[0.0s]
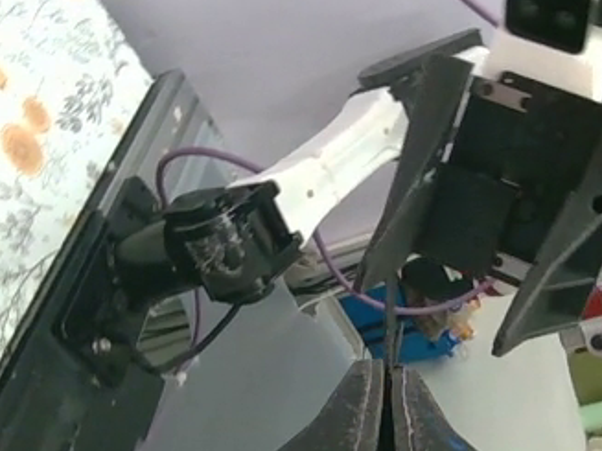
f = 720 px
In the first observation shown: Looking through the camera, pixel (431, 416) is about ten centimetres away.
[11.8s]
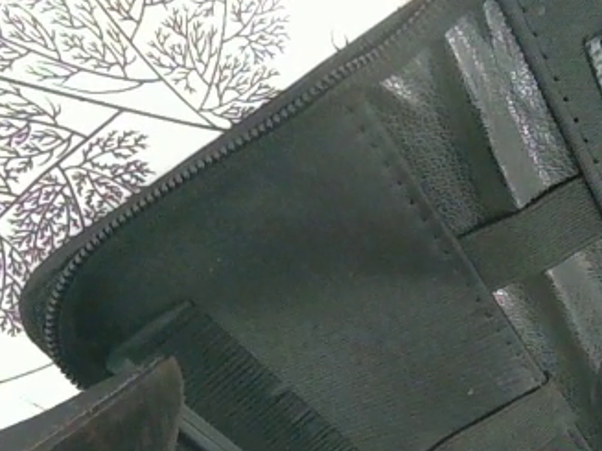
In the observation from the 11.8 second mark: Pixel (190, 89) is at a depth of fifteen centimetres.
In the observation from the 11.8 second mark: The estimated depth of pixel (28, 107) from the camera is fifteen centimetres.
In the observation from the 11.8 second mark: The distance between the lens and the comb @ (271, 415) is seventeen centimetres.
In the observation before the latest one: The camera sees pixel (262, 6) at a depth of seventy-six centimetres.
